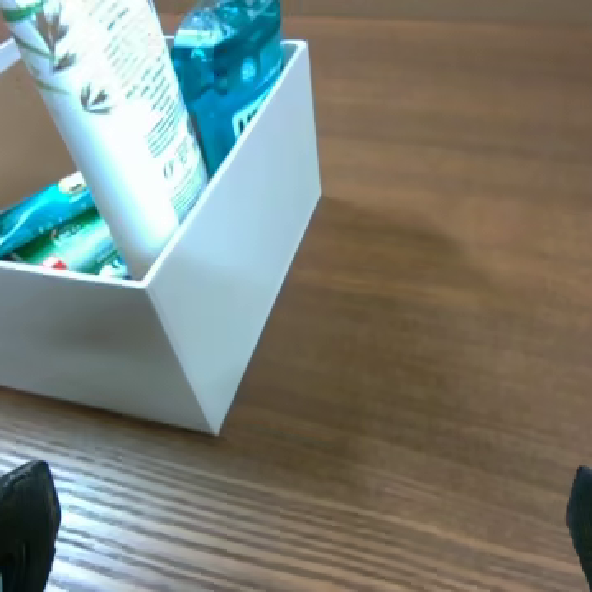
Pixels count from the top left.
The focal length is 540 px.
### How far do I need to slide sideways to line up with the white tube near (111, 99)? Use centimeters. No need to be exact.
left by 7 centimeters

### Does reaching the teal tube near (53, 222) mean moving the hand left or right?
left

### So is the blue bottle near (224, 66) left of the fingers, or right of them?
left

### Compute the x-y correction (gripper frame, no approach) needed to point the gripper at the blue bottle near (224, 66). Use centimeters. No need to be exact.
left by 5 centimeters, up by 7 centimeters

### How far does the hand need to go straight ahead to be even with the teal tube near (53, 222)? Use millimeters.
214 millimeters

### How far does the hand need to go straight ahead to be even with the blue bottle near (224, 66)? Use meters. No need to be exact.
0.18 meters

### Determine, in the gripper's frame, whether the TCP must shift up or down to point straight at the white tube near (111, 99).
up

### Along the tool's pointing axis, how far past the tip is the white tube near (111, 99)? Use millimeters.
109 millimeters

